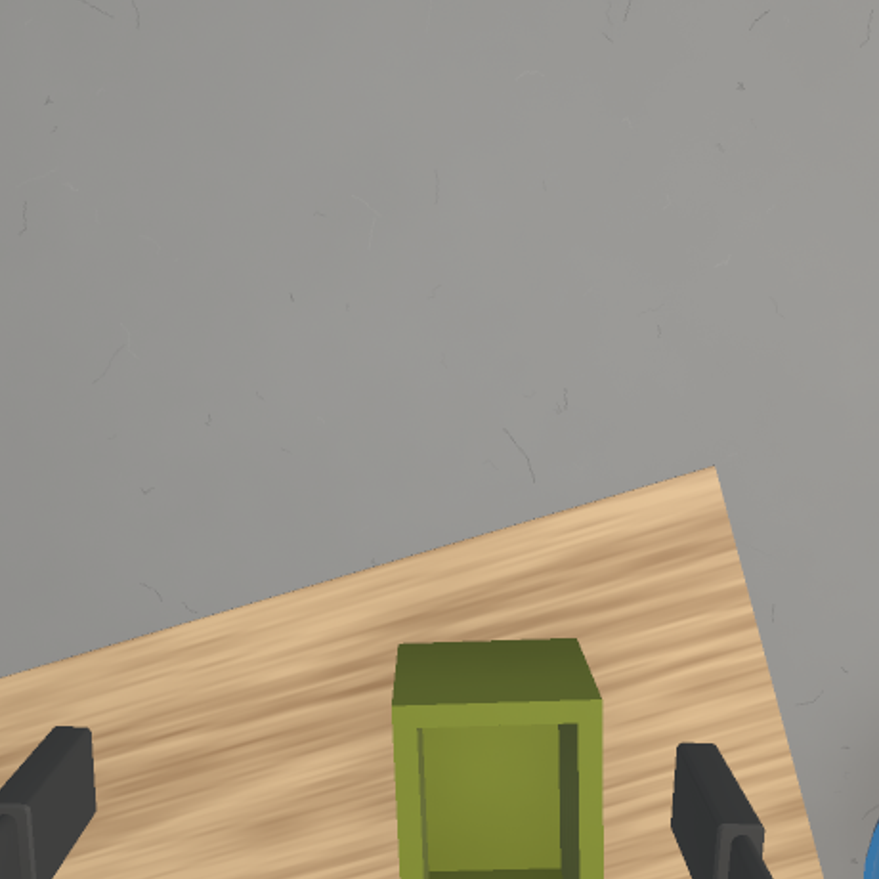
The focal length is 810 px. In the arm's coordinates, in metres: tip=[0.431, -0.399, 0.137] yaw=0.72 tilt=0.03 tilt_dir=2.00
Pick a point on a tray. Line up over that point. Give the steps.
Tray: at (497, 776)
Going straight down, the gripper lands at: (408, 549)
Gap right in the picture ≈ 0.035 m
Gap up in the picture ≈ -0.087 m
Picture right, in the arm's axes = (cos(yaw), sin(yaw)) = (cos(0.72), sin(0.72)) = (0.752, 0.659)
Picture up, in the arm's axes = (-sin(yaw), cos(yaw)) = (-0.659, 0.752)
Move = gap right * picture right + gap up * picture up = 0.035 * (0.752, 0.659) + (-0.087) * (-0.659, 0.752) = (0.084, -0.042) m
New position = tip + move = (0.431, -0.399) + (0.084, -0.042) = (0.515, -0.441) m
Length of the move = sqrt(0.084^2 + (-0.042)^2) = 0.094 m
Already lined up (within 0.02 m)? 0.094 >= 0.02, so no
